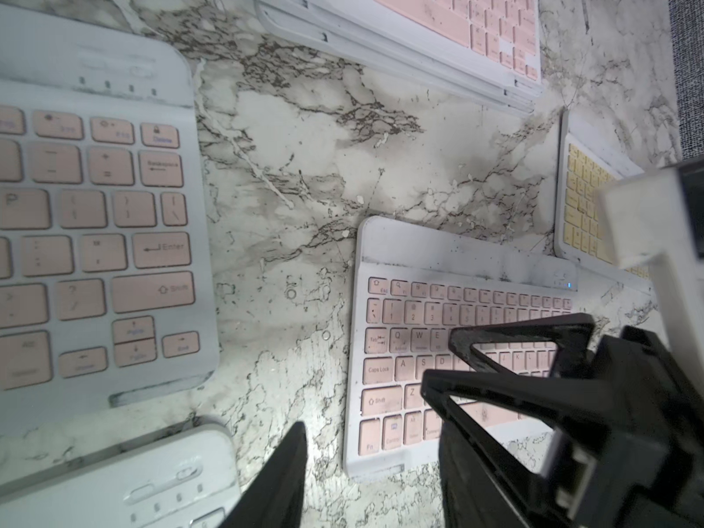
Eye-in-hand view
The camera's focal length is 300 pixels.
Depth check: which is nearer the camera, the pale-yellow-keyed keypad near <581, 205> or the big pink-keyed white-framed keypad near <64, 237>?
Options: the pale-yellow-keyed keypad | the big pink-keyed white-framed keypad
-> the big pink-keyed white-framed keypad
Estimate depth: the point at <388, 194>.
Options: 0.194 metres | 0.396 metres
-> 0.194 metres
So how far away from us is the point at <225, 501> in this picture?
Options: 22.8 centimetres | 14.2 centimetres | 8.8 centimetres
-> 14.2 centimetres
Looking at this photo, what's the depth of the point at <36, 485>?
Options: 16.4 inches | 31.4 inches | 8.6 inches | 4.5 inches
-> 4.5 inches
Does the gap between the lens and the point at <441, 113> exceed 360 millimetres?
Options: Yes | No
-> No
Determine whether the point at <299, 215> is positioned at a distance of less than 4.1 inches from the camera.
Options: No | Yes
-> No
